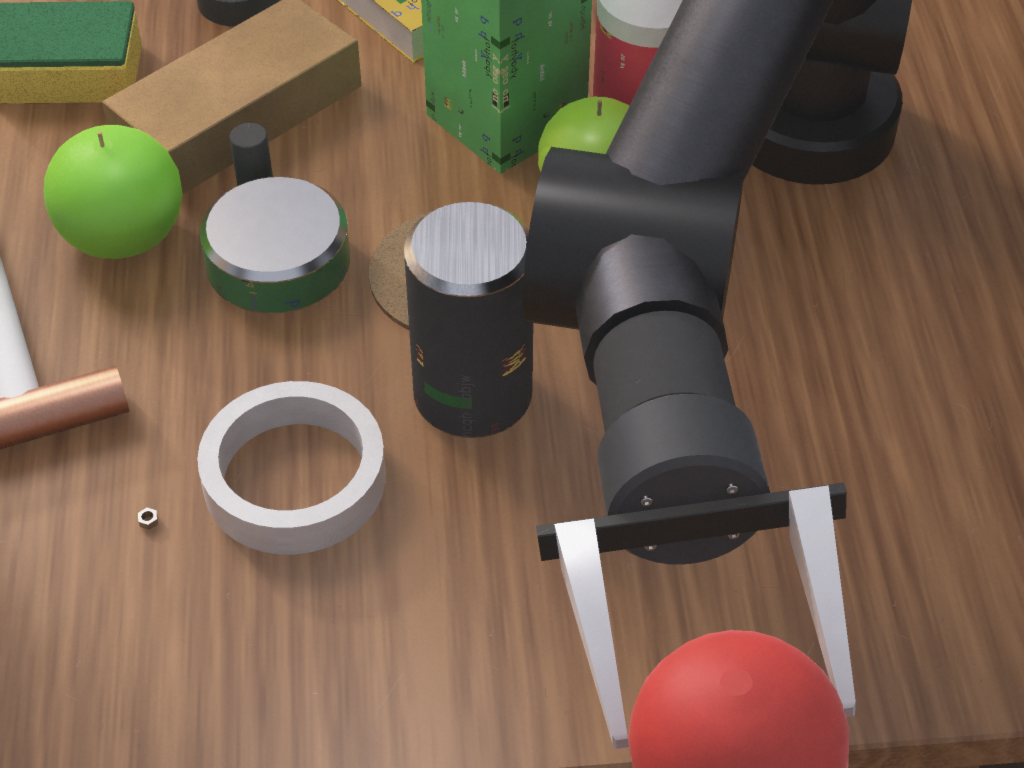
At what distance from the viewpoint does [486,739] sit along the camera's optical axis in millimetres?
870

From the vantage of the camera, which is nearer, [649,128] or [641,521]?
[641,521]

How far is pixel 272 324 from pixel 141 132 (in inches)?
5.39

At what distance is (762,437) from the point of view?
98.9 cm

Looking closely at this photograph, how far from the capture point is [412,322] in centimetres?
94.0

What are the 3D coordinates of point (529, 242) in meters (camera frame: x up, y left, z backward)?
(0.063, -0.008, -0.804)

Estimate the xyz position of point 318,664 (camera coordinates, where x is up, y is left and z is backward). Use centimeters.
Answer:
(-13.9, 9.6, -89.7)

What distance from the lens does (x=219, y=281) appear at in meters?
1.039

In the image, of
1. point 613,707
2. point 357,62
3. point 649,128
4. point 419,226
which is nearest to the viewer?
point 613,707

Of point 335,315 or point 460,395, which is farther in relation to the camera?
point 335,315

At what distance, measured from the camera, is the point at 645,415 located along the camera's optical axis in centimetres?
72.2

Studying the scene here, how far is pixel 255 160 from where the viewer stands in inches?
42.43

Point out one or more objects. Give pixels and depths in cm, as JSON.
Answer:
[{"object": "can", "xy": [469, 319], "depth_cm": 90.9}, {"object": "nut", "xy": [145, 514], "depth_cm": 95.2}]

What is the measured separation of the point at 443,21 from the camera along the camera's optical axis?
107.8 centimetres

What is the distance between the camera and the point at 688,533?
0.721 metres

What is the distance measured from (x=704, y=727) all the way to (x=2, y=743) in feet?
1.338

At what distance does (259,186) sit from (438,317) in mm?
205

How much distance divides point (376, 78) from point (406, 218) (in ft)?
0.430
